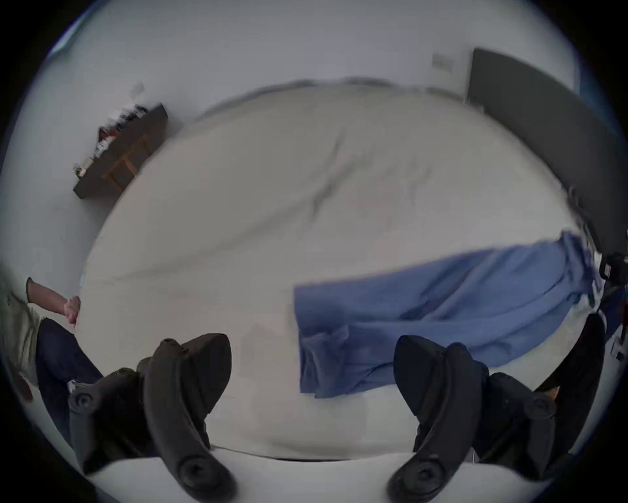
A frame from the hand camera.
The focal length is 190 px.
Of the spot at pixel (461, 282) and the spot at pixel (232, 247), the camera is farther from the spot at pixel (232, 247).
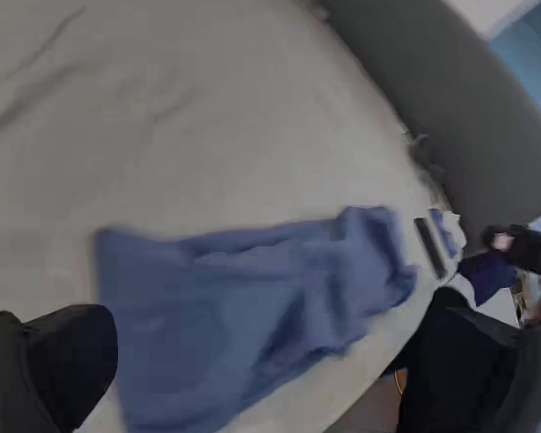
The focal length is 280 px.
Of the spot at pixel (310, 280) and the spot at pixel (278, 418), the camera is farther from the spot at pixel (310, 280).
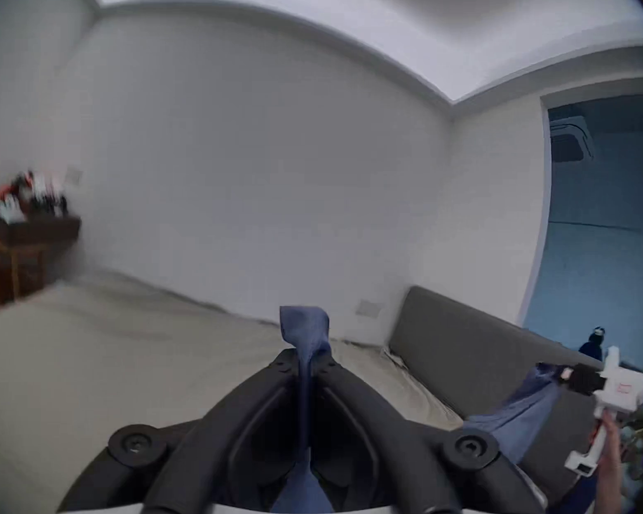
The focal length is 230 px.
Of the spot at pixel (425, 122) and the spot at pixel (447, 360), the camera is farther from the spot at pixel (425, 122).
